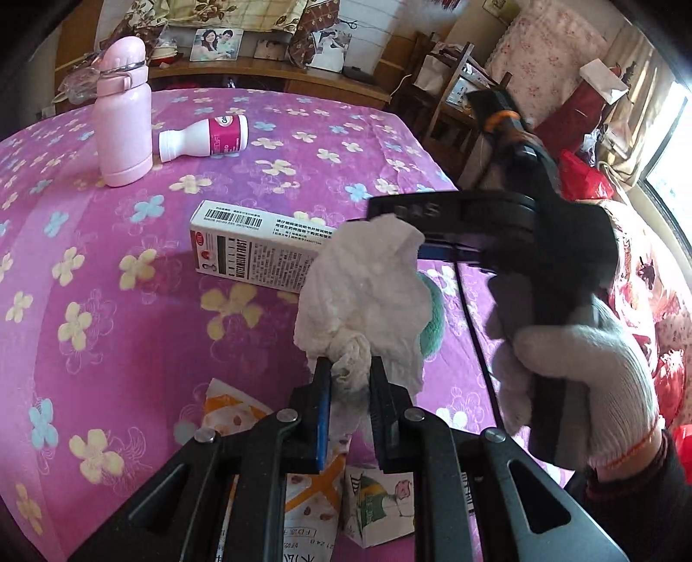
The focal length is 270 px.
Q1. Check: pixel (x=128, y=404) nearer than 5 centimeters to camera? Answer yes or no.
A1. No.

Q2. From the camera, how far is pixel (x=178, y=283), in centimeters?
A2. 16.9

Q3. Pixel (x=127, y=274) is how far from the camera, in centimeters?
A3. 15.5

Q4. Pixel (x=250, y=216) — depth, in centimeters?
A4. 16.0

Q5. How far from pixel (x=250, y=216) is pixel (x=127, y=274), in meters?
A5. 0.113

